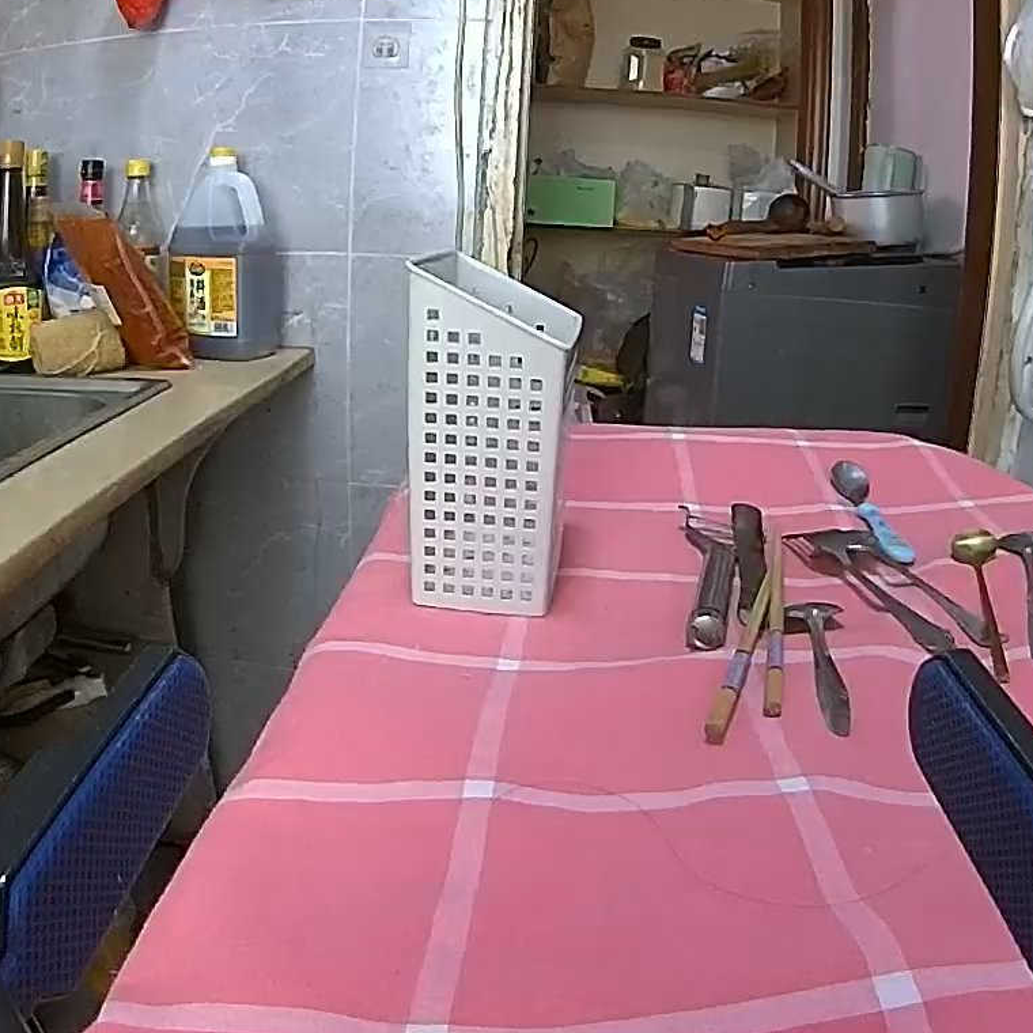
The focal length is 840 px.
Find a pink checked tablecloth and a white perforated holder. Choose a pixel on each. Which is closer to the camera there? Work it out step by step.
Pink checked tablecloth: at (575, 935), depth ≈ 19.0 cm
White perforated holder: at (487, 449), depth ≈ 39.0 cm
Depths: 19.0 < 39.0
Closer to the camera: pink checked tablecloth
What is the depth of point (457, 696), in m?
0.319
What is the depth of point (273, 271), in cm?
96.5
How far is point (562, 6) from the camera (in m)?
2.094
